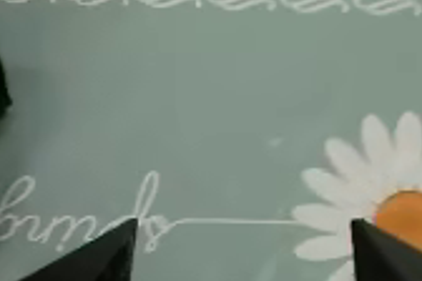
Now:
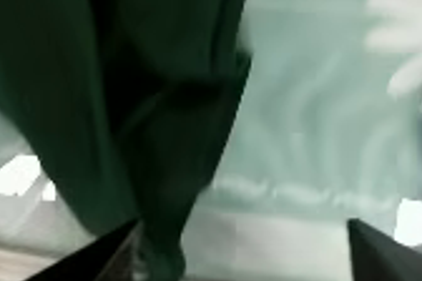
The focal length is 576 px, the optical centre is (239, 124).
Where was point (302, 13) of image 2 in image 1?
[243, 233]
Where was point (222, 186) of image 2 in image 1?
out of view
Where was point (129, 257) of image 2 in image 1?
on the gripper
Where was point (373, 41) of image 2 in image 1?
[311, 255]
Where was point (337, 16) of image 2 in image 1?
[276, 234]
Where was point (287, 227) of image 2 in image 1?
out of view
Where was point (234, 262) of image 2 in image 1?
out of view
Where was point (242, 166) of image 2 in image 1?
out of view
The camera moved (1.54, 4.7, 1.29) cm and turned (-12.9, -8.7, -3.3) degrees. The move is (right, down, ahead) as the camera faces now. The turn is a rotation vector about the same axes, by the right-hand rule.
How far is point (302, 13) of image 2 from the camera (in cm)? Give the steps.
Same point in image 1: (243, 233)
Lens distortion: small
With the camera's turn undone = (243, 233) rotated by (12.9, 8.7, 3.3) degrees = (328, 105)
Parallax in y = 105 - 13 = 92 px
Pixels from centre = 105 - 124 = -19 px
Depth = (focal length * move down - pixels from centre * move ahead) / parallax = (576 * 4.7 - (-19) * 1.29) / 92 = (2707.2 - (-24.51)) / 92 = 2731.71 / 92 = 29.7 cm
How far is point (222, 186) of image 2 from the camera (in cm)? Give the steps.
Same point in image 1: out of view, so can't triangulate
Estimated depth: about 35.0 cm
